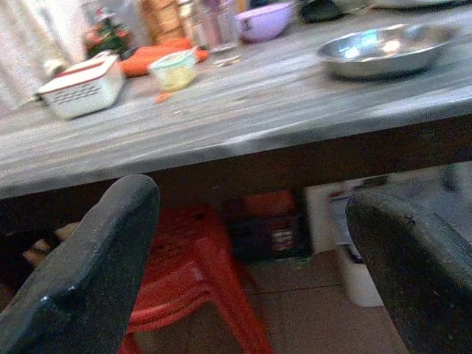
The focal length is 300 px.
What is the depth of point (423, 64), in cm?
31.6
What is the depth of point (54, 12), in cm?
85.9
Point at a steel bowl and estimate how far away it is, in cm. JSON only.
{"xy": [383, 49], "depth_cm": 38.7}
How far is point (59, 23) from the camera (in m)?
0.875
